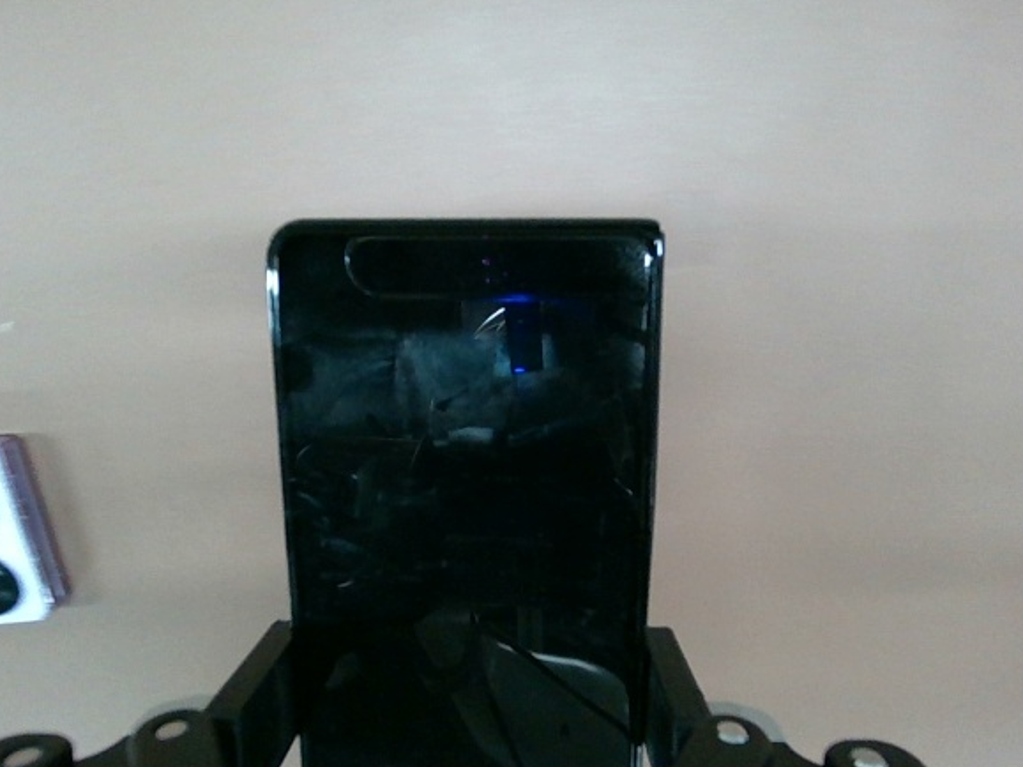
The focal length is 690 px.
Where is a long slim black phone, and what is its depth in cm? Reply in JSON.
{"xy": [465, 364], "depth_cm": 11.7}
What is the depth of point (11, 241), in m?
0.27
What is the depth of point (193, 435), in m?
0.29
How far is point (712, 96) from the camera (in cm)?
25.2
